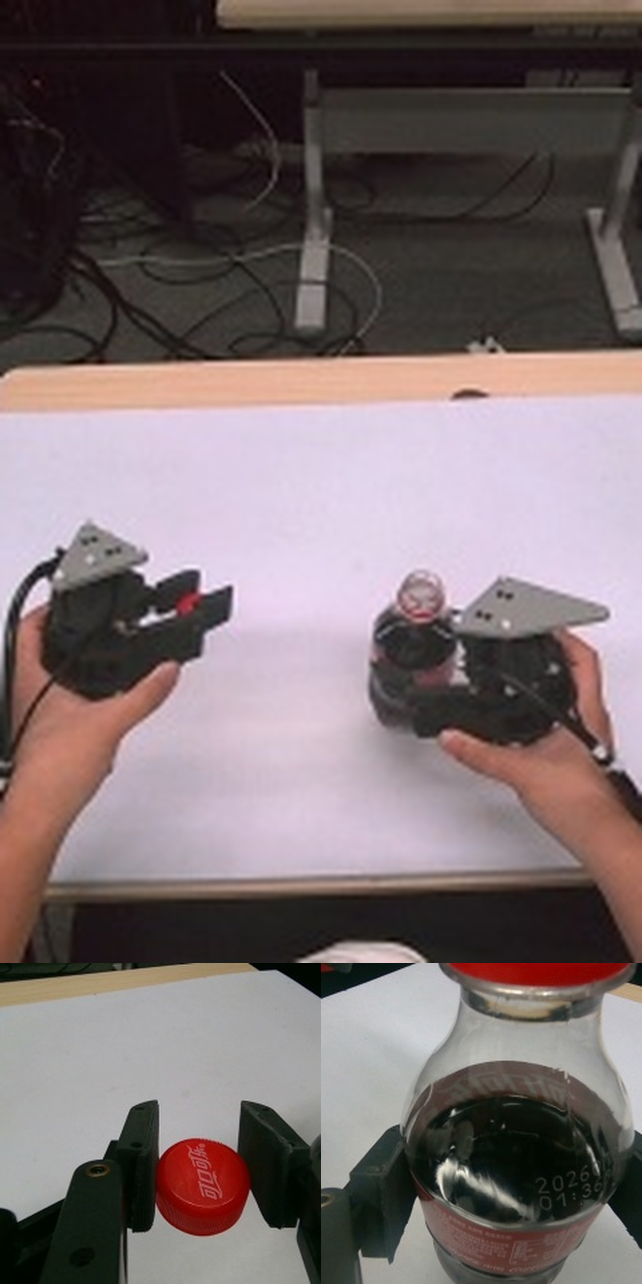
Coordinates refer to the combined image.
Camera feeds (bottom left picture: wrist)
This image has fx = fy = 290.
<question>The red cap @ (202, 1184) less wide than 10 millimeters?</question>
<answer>no</answer>
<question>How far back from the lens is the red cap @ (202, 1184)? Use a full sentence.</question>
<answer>Seen from the camera, the red cap @ (202, 1184) lies at a depth of 84 millimeters.</answer>
